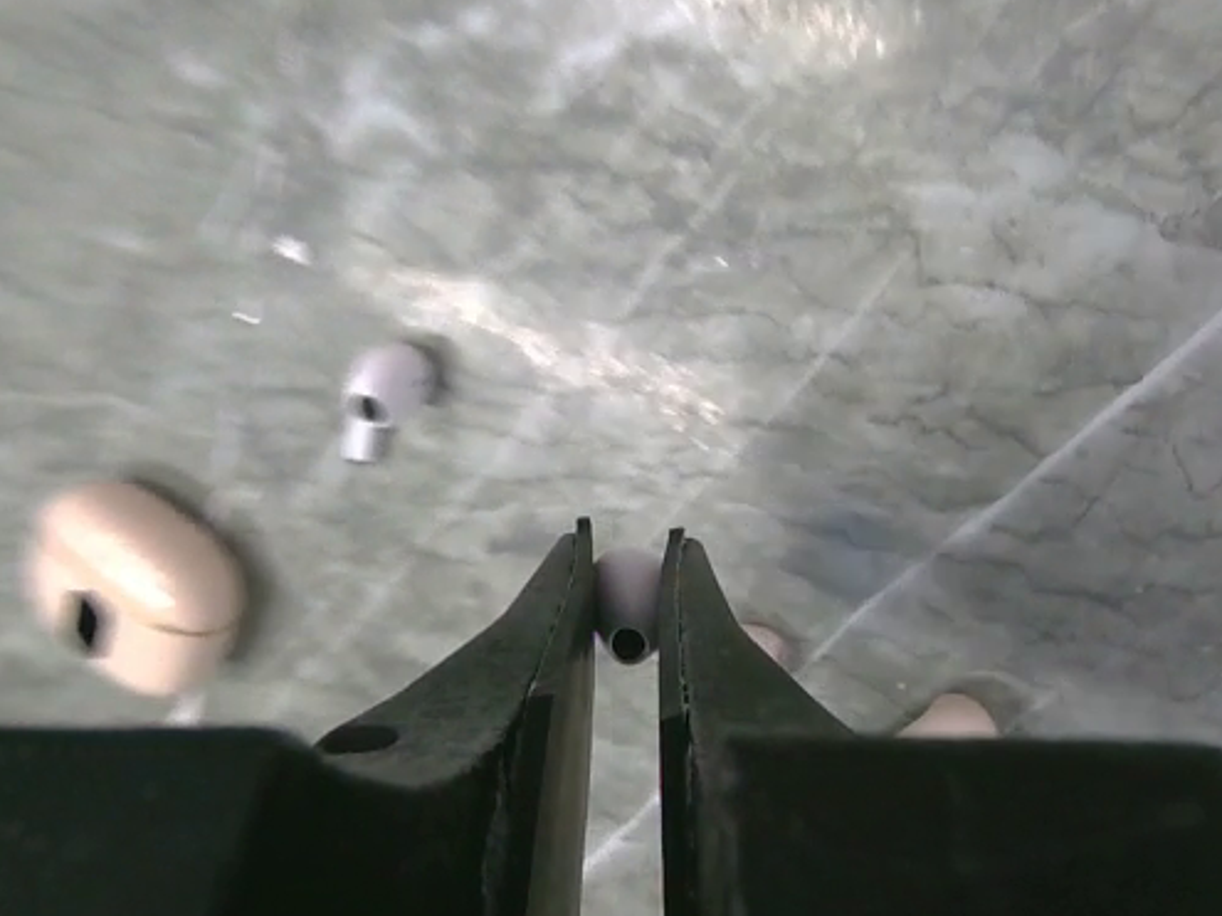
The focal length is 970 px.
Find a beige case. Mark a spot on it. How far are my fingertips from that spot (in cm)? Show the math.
Where the fingertips would meet: pixel (632, 560), depth: about 14.9 cm
Beige case: pixel (137, 581), depth: about 22.1 cm
Ahead = object depth - fingertip depth = 22.1 - 14.9 = 7.2 cm
Right of the fingertips: about -11.6 cm
Down from the fingertips: about 1.4 cm
Distance = sqrt(ahead^2 + right^2 + down^2) = sqrt(7.2^2 + (-11.6)^2 + 1.4^2) = 13.7 cm
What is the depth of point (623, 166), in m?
0.180
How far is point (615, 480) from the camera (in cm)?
19.7
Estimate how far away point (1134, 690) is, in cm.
17.2
